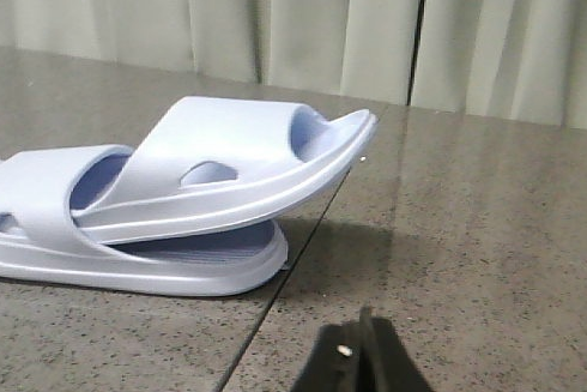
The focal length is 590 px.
The slipper at pixel column 225, row 163 sits 13 inches from the camera.
Tip to tip, the slipper at pixel column 225, row 163 measures about 7 inches.
